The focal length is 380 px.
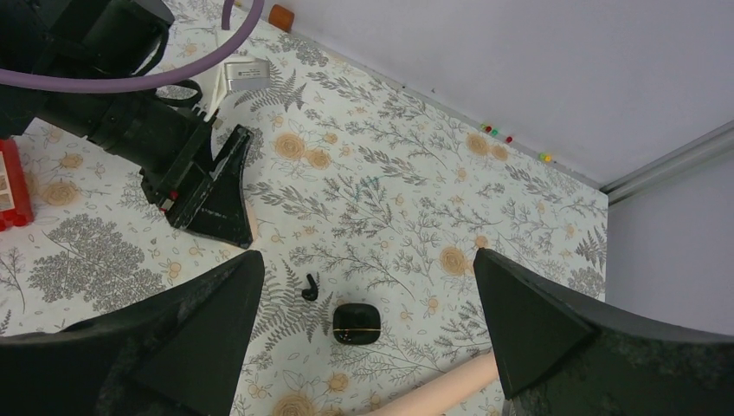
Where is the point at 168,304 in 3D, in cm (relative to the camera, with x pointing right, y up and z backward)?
(-4.9, -2.2, -9.0)

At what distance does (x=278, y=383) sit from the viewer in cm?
38.2

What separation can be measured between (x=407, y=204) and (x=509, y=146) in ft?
0.805

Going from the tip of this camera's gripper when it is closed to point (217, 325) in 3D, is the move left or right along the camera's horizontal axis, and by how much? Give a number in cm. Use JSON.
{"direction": "left", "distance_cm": 4.3}

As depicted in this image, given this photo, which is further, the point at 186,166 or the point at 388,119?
the point at 388,119

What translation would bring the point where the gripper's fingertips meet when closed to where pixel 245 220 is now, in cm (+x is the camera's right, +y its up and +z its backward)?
(-11.8, 1.0, -20.5)

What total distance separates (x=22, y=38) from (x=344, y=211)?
0.326 metres

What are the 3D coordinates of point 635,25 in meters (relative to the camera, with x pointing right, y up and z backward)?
(0.306, 0.215, -0.426)

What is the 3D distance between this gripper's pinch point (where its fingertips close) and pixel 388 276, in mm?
319

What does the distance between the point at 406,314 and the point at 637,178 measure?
0.458 m

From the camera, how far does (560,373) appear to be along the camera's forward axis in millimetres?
84

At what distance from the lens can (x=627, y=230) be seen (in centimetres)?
60.4

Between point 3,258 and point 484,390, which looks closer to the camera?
point 3,258

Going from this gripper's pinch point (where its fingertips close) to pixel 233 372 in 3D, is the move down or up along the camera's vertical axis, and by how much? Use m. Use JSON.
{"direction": "down", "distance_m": 0.032}

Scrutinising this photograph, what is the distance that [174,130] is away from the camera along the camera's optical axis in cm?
30.5

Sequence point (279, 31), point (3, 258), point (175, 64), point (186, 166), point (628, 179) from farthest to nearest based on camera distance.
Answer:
point (628, 179) → point (279, 31) → point (175, 64) → point (3, 258) → point (186, 166)

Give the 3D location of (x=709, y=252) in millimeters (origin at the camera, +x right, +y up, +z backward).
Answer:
(431, -51, -471)

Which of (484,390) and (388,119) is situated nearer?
(484,390)

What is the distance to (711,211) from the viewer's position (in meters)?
0.489

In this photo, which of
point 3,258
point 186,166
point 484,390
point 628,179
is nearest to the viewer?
point 186,166

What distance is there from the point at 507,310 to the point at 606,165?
0.623m

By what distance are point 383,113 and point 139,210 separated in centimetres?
34.4

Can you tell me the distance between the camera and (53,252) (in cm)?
36.7

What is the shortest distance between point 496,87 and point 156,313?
571 mm

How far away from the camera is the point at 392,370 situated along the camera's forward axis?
0.421 m

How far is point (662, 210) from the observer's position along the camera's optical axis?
0.557 m

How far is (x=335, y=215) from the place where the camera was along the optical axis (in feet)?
1.549
